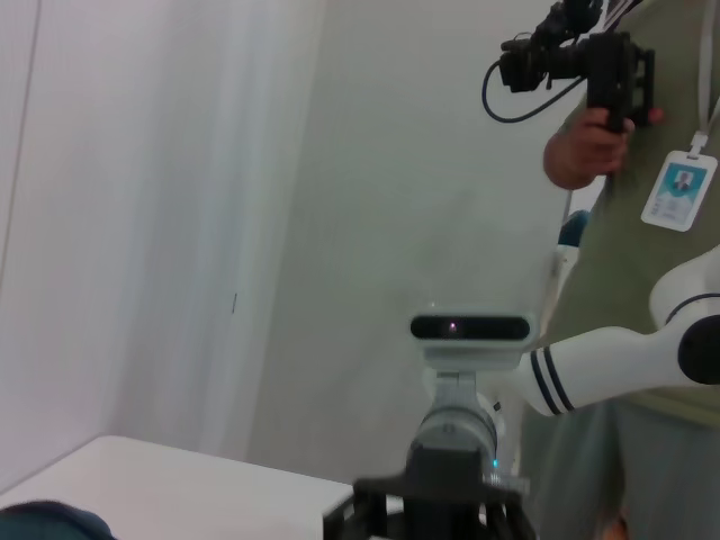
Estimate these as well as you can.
Prompt: does the spot at pixel (277, 307) exceed 400 centimetres in distance from the camera
Yes or no?
Response: no

Prompt: I'm trying to figure out if the spot at pixel (214, 502) or the spot at pixel (438, 160) is closer to the camera. Which?
Response: the spot at pixel (214, 502)

Prompt: please estimate depth for the spot at pixel (37, 354)
No need to be exact. Don't use digits.
Response: seventy centimetres

Prompt: Camera-wise, the spot at pixel (687, 99) or the spot at pixel (74, 484), which is closer?
Response: the spot at pixel (74, 484)

Prompt: What's the range from the camera to the spot at pixel (347, 239)? No need to be exact. Don't use digits.
Response: one hundred sixty-two centimetres

Prompt: How far do you reckon the spot at pixel (277, 307) is from the spot at pixel (214, 502)? No need to be exact. Don't use digits.
Response: eighty-eight centimetres

